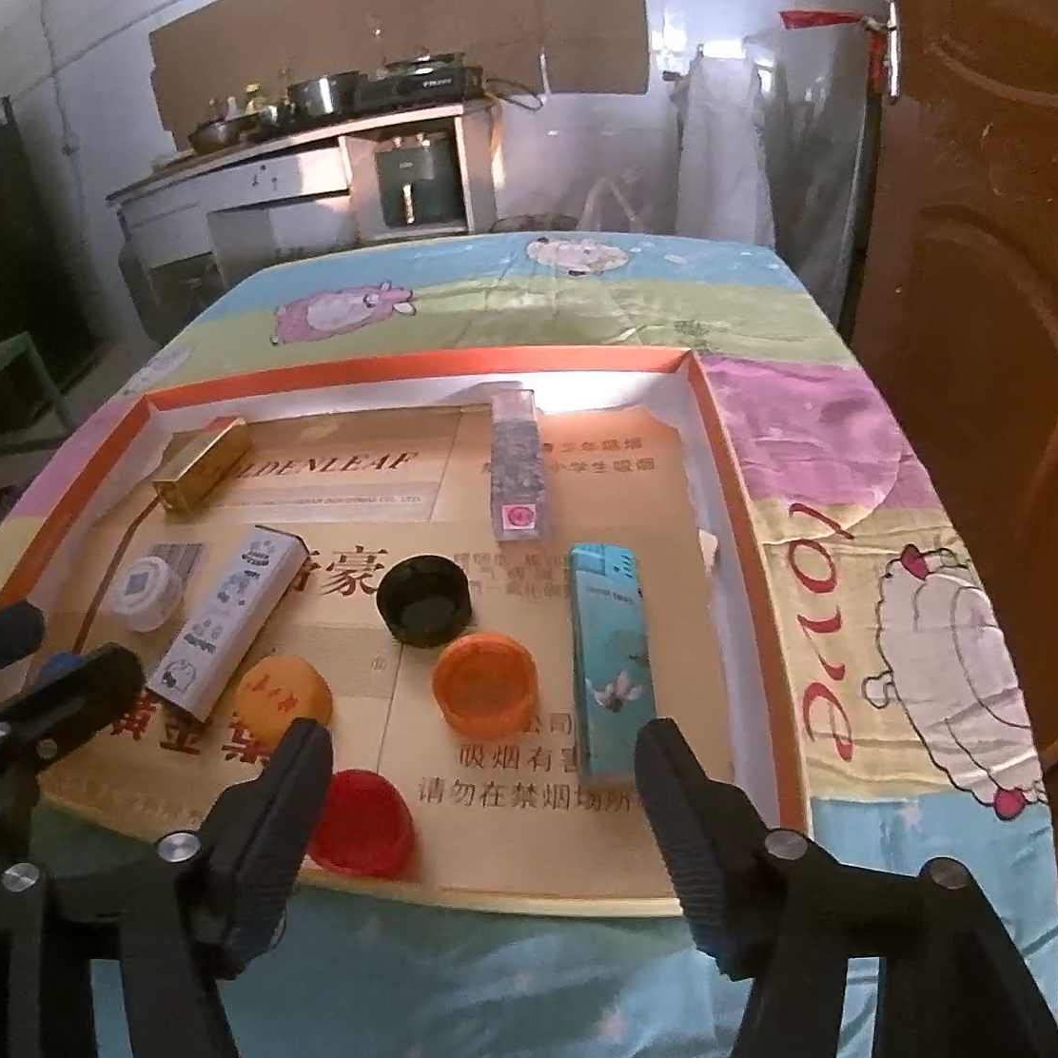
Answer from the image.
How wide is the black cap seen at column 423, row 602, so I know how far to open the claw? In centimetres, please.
3.0 cm
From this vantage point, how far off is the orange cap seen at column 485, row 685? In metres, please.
0.171 m
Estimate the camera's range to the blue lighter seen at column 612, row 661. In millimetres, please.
166 mm
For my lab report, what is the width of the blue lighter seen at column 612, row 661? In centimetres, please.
2.2 cm
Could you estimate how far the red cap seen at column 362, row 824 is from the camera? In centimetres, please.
14.3 cm
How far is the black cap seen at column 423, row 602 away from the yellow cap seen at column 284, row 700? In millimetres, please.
55 mm
